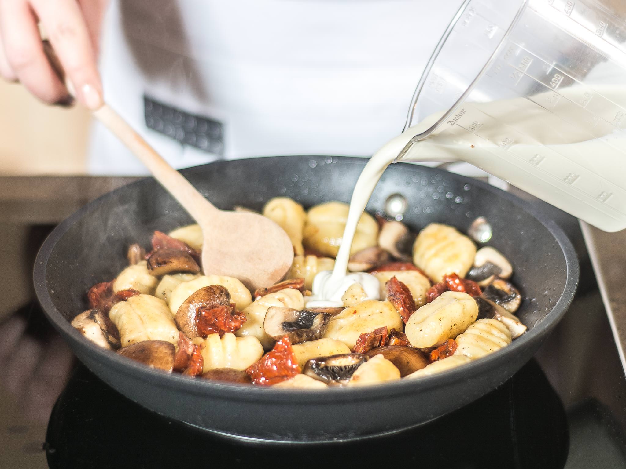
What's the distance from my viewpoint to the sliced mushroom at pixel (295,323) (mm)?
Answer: 420
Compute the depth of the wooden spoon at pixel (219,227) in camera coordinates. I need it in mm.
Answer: 487
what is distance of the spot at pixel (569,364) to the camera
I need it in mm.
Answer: 427
